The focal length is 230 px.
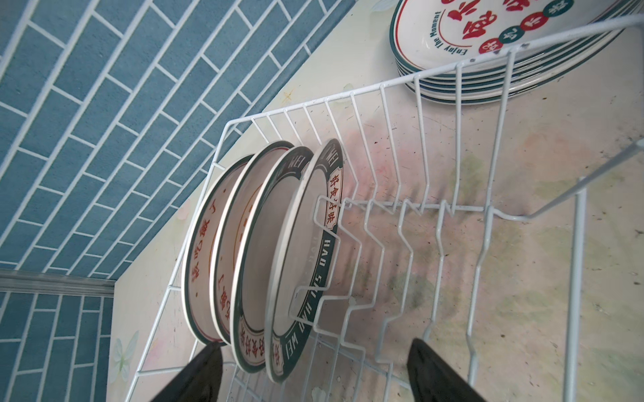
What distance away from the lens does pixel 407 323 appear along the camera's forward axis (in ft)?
0.714

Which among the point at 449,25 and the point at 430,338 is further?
the point at 449,25

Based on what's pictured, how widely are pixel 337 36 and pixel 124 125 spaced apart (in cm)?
42.0

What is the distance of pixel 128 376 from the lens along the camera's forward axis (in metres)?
0.451

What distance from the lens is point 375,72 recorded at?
336mm

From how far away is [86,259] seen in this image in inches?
22.31

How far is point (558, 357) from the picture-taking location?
0.161 metres

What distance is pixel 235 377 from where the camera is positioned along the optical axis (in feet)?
0.978

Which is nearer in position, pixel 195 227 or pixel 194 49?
pixel 195 227

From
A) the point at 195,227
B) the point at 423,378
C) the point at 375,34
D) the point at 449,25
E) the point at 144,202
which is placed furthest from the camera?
the point at 144,202

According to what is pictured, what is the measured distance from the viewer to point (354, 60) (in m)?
0.370

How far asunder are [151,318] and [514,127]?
64.4 centimetres

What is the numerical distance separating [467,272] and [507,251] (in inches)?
1.38

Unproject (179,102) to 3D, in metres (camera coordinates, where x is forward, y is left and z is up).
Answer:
(0.430, 0.254, 0.210)

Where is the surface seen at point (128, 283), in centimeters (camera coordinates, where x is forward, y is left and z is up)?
(57.3, 46.8, -15.1)

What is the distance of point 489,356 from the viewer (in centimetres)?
18.0

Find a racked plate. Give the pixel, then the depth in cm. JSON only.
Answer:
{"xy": [324, 258], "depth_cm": 25.8}

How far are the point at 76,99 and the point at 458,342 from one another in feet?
1.983
